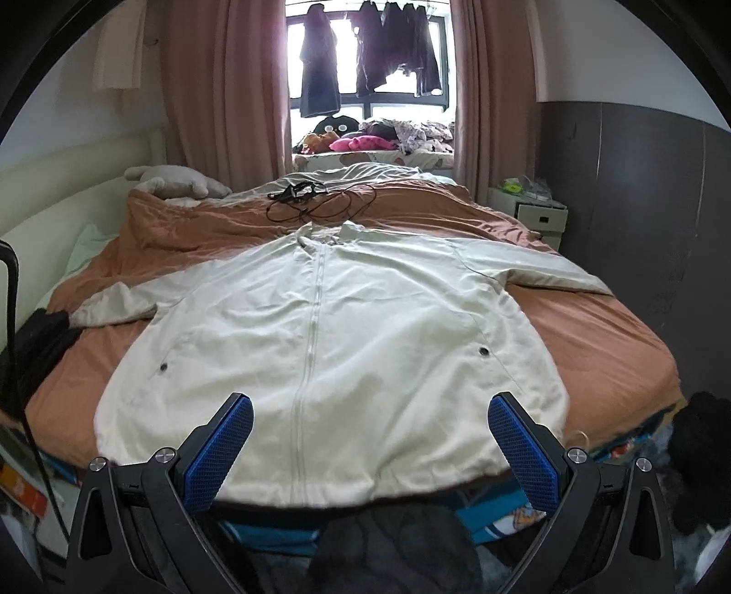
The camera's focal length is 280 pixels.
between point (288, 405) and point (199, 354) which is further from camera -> point (199, 354)
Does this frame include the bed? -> yes
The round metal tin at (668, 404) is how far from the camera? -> not in view
